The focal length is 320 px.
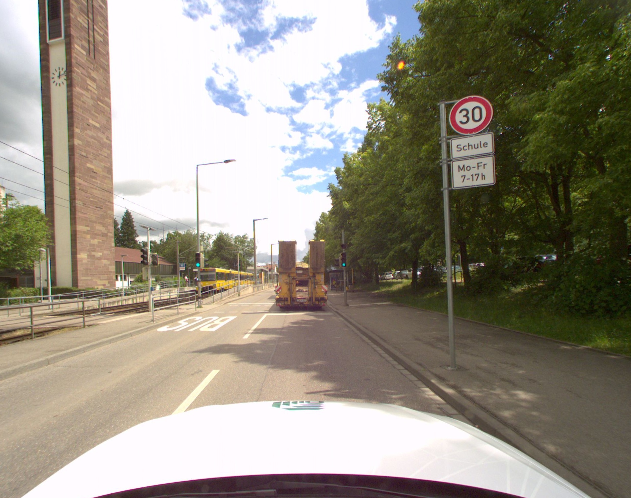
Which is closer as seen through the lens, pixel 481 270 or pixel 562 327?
pixel 562 327

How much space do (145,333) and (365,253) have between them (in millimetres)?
14709

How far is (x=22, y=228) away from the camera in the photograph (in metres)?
18.9

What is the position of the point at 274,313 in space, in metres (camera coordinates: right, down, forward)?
(-1.87, 2.90, 14.18)

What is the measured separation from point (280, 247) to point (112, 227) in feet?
102

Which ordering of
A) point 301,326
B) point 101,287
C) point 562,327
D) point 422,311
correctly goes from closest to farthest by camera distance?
point 562,327, point 301,326, point 422,311, point 101,287

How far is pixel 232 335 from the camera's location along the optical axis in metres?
8.46

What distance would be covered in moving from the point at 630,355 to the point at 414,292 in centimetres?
1808

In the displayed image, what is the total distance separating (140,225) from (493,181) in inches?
555

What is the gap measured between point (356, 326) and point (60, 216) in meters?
36.7

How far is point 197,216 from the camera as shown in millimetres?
18090

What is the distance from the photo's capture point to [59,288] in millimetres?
29865

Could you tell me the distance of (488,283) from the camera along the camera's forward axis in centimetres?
1553

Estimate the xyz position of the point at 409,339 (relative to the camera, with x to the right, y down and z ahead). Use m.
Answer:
(2.14, 2.08, 7.43)

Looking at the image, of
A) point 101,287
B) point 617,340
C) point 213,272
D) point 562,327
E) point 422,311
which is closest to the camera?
point 617,340

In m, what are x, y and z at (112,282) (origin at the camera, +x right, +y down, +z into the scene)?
(-23.78, 3.85, 35.74)

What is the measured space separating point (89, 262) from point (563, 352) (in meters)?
39.6

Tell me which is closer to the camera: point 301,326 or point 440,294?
point 301,326

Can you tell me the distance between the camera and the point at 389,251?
56.9 feet

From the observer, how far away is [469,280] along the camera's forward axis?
1769 centimetres

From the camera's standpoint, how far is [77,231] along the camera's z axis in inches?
1261

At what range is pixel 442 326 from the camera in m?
9.14

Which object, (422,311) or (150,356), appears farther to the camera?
(422,311)
